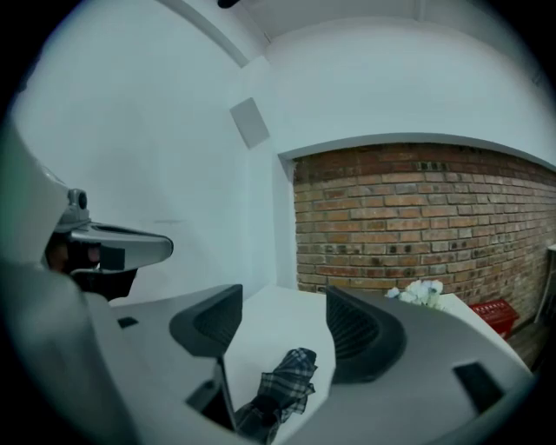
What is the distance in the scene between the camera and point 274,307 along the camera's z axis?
413 mm

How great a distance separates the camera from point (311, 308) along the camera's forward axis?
0.394m

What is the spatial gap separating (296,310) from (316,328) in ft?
0.337

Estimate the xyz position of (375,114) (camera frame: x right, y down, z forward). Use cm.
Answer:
(42.4, -48.4, 41.9)

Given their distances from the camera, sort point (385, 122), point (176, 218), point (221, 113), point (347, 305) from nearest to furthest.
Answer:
point (347, 305), point (176, 218), point (385, 122), point (221, 113)

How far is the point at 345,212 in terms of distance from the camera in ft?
2.081

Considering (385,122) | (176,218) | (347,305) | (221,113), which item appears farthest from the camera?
(221,113)

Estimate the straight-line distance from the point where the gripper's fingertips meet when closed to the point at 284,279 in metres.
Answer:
0.579

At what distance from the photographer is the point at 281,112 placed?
24.66 inches

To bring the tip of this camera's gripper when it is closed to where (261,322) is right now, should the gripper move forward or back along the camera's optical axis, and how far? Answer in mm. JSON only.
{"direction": "forward", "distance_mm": 227}

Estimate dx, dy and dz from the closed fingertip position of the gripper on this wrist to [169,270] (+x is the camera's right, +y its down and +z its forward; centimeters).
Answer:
(-33.5, 9.9, 20.4)

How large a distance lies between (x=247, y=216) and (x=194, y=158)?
35.2 cm

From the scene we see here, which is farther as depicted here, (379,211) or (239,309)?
(379,211)

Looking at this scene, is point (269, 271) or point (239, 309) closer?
point (239, 309)

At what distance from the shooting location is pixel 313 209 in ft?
2.327

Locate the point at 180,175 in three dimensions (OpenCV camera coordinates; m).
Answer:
(-0.340, -0.152, 0.358)

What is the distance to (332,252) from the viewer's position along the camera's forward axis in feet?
2.158

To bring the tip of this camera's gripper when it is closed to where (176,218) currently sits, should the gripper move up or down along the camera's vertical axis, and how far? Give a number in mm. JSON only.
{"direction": "up", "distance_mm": 60}

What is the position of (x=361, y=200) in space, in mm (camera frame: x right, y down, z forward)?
(400, -103, 598)

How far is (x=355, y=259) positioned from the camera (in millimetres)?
604

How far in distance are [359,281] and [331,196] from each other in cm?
47.0

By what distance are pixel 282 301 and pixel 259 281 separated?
0.655 ft

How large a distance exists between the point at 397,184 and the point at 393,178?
37mm

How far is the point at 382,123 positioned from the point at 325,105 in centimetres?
29.4

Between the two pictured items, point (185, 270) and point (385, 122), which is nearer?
point (185, 270)

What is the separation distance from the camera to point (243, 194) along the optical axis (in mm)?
635

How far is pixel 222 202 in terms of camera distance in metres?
0.521
